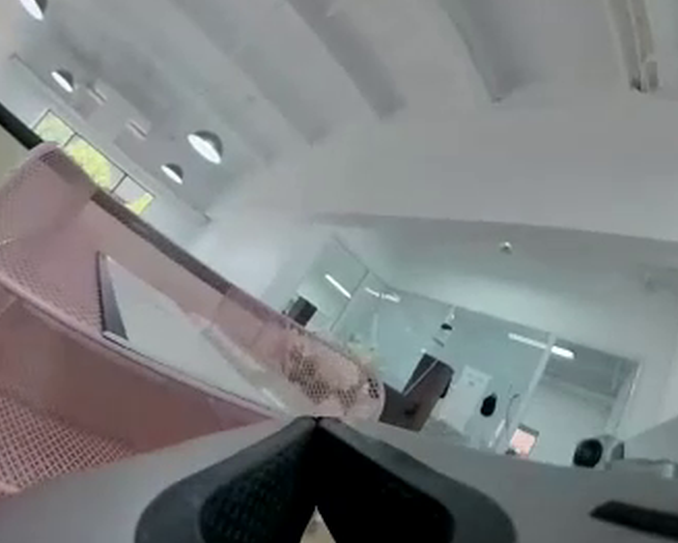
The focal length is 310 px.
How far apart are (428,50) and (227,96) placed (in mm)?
3141

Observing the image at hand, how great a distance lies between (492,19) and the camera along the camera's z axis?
6.265ft

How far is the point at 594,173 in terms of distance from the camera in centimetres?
152.4

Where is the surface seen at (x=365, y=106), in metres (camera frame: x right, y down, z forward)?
(0.346, -1.989, 3.507)

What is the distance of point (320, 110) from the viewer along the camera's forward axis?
3855mm

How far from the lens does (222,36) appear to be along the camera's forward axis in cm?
326.2

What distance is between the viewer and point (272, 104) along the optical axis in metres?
4.06

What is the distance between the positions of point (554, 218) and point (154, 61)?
5.70 meters

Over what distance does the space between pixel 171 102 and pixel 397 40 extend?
4276mm

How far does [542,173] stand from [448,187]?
2.231 ft

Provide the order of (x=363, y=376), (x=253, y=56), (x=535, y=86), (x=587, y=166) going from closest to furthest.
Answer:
(x=363, y=376) → (x=587, y=166) → (x=535, y=86) → (x=253, y=56)

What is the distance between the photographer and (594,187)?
4.892ft

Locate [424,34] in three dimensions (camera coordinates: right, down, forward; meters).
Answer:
(0.793, -2.115, 2.360)

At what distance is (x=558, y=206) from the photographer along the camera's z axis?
62.67 inches

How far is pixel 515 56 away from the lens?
6.820ft

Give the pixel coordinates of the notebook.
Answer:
[150, 316]

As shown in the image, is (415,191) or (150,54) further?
(150,54)

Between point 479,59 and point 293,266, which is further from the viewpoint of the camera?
point 293,266
